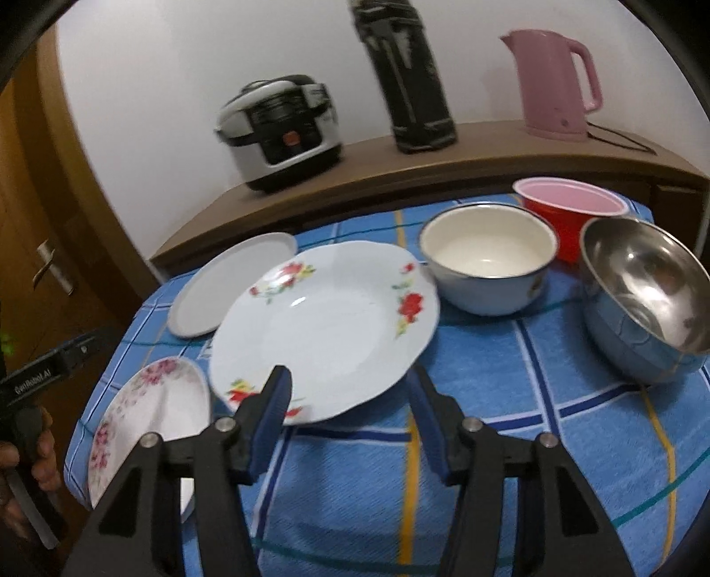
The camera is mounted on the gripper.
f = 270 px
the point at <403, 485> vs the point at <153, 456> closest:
The point at <153, 456>
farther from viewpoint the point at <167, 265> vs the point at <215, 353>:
The point at <167, 265>
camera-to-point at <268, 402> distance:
0.09m
